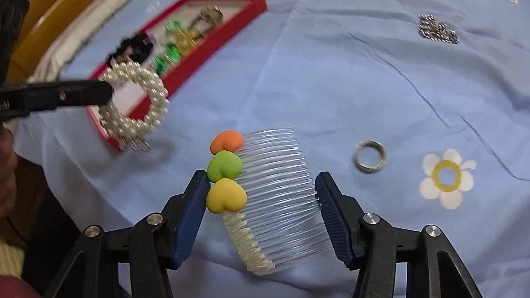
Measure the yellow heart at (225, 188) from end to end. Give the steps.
Actual span ≈ 1.6 cm
Edge pixels: (224, 177), (227, 211)
Span in pixels = √((227 − 224)² + (211 − 177)²) = 34 px
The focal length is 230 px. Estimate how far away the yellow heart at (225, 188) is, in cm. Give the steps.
Distance from the camera = focal length × actual span ÷ span in pixels = 230 × 1.6 ÷ 34 = 10.8 cm
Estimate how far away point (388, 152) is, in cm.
14.2
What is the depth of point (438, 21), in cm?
20.6
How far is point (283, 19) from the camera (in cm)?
27.8
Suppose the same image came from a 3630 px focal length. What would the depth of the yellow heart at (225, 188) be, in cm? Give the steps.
Distance from the camera = focal length × actual span ÷ span in pixels = 3630 × 1.6 ÷ 34 = 170.8 cm
